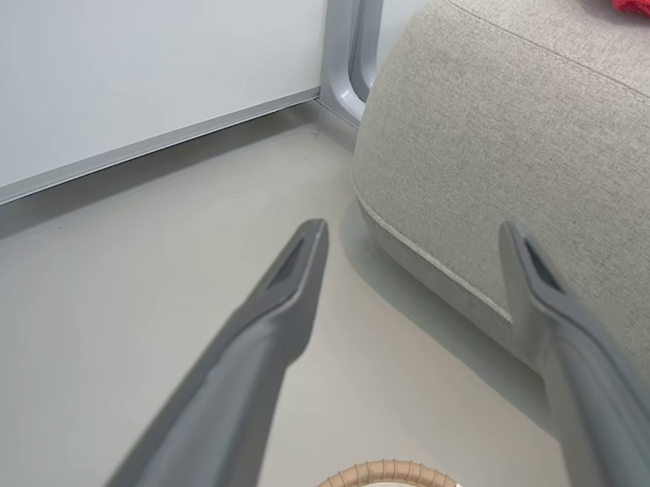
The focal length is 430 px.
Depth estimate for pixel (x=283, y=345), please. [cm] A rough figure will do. The camera is 8 cm from pixel (x=283, y=345).
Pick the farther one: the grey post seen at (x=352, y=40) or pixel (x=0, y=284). The grey post seen at (x=352, y=40) is the more distant one.
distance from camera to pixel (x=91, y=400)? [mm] The depth is 414 mm.
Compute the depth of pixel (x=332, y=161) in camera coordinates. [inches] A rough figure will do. That's 26 in.
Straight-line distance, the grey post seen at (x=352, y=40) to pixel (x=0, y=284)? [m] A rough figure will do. approx 0.55 m
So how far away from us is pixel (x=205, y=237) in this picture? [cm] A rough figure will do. Depth: 55 cm.
